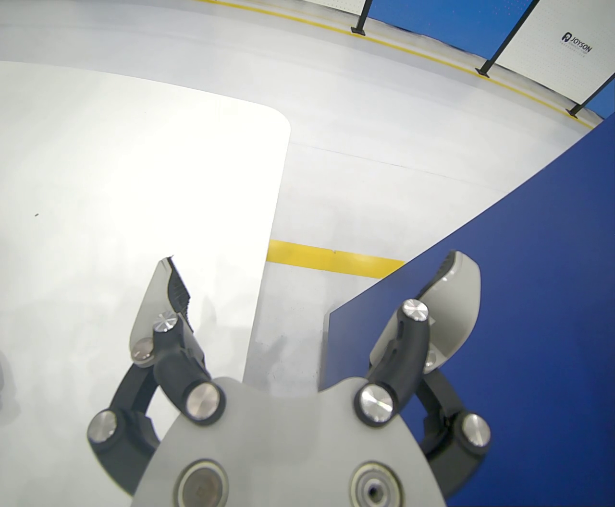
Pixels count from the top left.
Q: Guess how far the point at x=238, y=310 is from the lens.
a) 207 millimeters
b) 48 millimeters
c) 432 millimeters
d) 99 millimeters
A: a) 207 millimeters
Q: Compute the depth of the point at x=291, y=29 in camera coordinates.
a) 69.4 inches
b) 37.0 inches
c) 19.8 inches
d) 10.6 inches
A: a) 69.4 inches
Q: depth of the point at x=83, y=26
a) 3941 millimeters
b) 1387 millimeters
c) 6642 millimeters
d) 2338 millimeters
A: b) 1387 millimeters
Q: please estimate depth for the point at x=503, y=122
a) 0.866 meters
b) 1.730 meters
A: b) 1.730 meters
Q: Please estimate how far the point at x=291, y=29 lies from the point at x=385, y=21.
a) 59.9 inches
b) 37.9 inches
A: b) 37.9 inches
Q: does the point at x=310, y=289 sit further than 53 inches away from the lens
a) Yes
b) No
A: b) No
